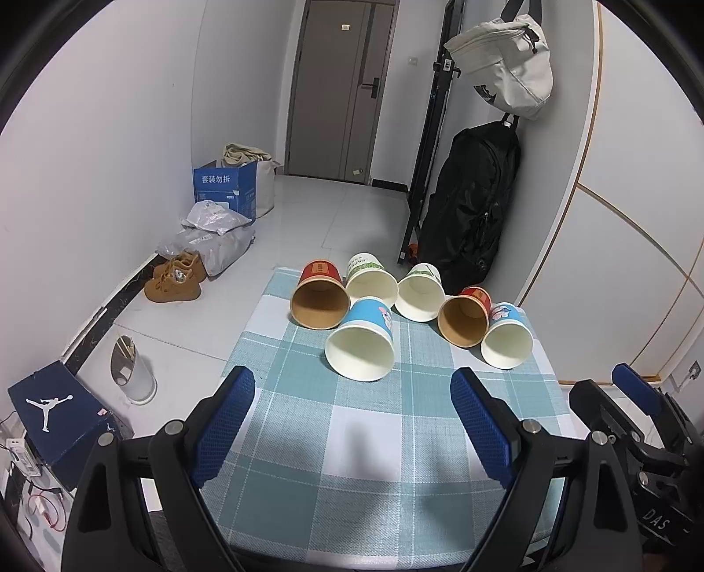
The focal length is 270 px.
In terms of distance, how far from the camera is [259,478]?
18.5cm

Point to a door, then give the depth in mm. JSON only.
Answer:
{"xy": [338, 88], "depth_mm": 1953}

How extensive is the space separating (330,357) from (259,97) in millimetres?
2202

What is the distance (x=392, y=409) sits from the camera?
263 millimetres

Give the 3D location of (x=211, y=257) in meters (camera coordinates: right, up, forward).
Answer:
(-0.576, 0.176, 1.010)

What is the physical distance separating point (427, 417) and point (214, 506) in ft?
0.74

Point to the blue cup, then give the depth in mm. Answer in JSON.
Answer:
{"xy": [363, 343], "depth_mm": 276}

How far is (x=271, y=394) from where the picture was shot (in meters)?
0.26

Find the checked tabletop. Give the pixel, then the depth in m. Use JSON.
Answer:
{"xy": [352, 440], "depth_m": 0.230}

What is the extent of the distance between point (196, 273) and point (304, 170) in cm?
197.4

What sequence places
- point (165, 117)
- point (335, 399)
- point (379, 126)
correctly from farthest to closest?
point (379, 126), point (165, 117), point (335, 399)

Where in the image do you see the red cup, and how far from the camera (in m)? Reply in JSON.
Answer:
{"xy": [320, 297], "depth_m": 0.366}

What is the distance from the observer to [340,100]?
79.81 inches

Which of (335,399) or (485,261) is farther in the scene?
(485,261)

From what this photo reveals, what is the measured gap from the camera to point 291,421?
0.776 ft

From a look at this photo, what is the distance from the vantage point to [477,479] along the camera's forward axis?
0.20 m

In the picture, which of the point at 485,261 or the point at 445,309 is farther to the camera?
the point at 485,261

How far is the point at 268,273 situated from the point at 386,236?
2.656 feet

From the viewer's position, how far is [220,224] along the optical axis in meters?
1.14

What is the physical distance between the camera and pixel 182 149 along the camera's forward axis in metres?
0.99

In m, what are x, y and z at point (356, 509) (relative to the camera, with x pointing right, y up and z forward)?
(0.005, -0.173, 0.176)
